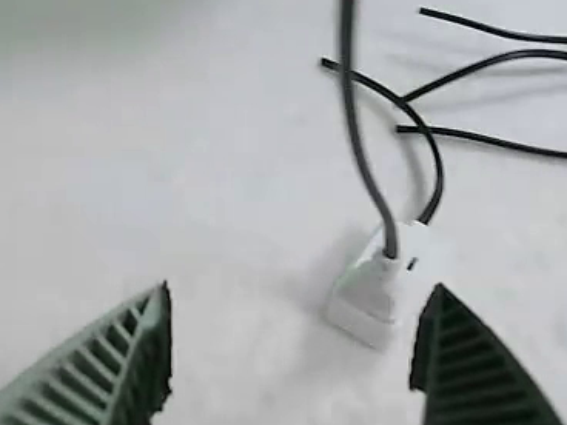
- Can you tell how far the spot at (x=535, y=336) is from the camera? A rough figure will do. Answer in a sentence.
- Looking through the camera, the spot at (x=535, y=336) is about 291 mm away.
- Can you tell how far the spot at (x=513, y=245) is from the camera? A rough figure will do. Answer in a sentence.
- Looking through the camera, the spot at (x=513, y=245) is about 314 mm away.
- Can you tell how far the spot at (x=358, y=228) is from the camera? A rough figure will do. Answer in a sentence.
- Looking through the camera, the spot at (x=358, y=228) is about 316 mm away.
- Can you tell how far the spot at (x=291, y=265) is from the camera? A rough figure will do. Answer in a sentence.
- Looking through the camera, the spot at (x=291, y=265) is about 304 mm away.
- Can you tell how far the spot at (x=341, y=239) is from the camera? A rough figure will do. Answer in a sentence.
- Looking through the camera, the spot at (x=341, y=239) is about 312 mm away.
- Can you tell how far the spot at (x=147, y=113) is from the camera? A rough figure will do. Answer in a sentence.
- Looking through the camera, the spot at (x=147, y=113) is about 348 mm away.
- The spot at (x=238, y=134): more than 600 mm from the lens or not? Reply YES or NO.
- NO
